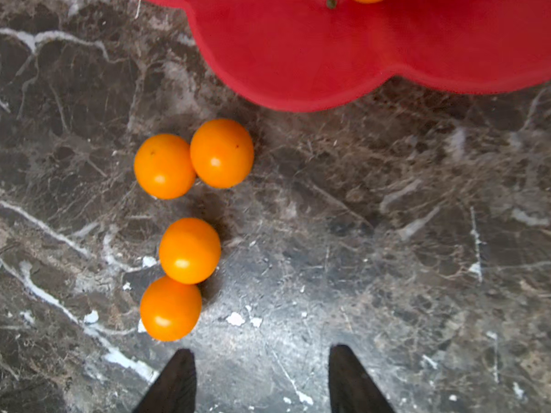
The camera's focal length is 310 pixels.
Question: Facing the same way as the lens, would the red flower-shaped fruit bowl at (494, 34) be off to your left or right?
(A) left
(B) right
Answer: B

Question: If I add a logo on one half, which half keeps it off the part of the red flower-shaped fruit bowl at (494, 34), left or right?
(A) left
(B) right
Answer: A

